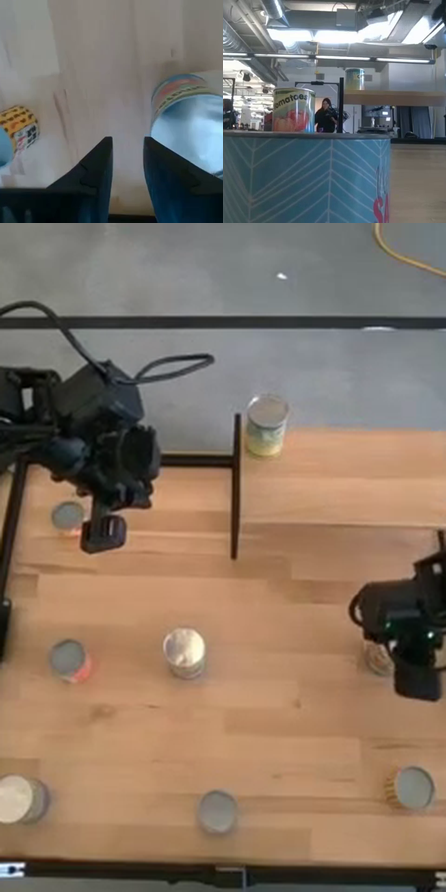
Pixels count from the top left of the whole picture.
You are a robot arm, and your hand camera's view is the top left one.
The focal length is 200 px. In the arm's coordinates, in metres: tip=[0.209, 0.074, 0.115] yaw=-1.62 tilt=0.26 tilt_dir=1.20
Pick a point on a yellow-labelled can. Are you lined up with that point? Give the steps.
Yellow-labelled can: pixel (5, 136)
Spot straight below the gripper: (146, 96)
Error right in the picture: about -0.147 m
Error up in the picture: about -0.042 m
Picture right, in the arm's axes = (cos(yaw), sin(yaw)) = (cos(-1.62), sin(-1.62)) = (-0.049, -0.999)
Picture up, in the arm's axes = (-sin(yaw), cos(yaw)) = (0.999, -0.049)
Move = error right * picture right + error up * picture up = -0.147 * (-0.049, -0.999) + (-0.042) * (0.999, -0.049) = (-0.035, 0.149) m
Goal = tip + move = (0.209, 0.074) + (-0.035, 0.149) = (0.174, 0.223) m
Distance to move = sqrt((-0.035)^2 + 0.149^2) = 0.153 m
Lined up (within 0.02 m)? 0.153 >= 0.02, so no
